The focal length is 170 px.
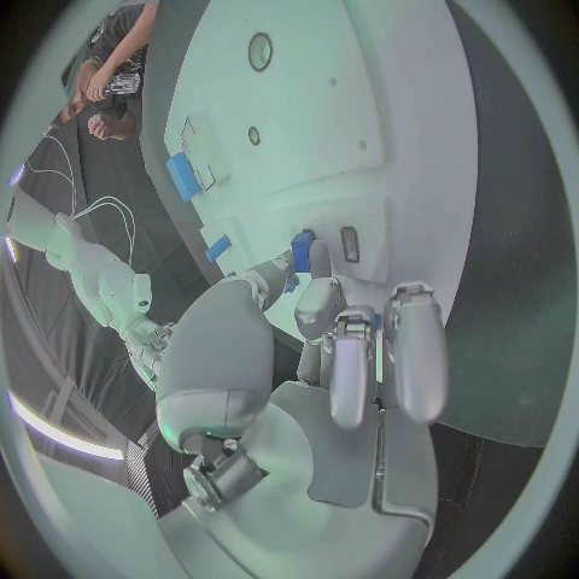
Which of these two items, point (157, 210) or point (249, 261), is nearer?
point (249, 261)

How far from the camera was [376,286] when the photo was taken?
0.12m

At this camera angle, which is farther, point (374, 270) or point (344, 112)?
point (374, 270)

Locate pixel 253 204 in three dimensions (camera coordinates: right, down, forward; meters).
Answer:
(-0.041, -0.071, 0.160)

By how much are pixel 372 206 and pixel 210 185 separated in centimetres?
16.3

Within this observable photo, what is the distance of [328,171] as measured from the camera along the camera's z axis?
3.51 inches

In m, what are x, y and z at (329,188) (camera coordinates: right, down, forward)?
(0.025, -0.055, 0.102)

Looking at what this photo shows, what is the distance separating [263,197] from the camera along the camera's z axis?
0.14 metres

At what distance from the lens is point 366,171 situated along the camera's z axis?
0.264ft

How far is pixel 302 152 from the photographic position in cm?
9.1

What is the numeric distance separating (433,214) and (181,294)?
119.2 cm

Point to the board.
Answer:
(327, 109)

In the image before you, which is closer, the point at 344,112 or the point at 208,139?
the point at 344,112

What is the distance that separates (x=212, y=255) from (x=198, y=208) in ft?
0.40

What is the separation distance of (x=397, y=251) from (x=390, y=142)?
0.183 feet

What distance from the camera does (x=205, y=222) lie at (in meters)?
0.28

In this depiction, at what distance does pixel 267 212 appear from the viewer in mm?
156

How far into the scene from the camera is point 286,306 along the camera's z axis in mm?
268
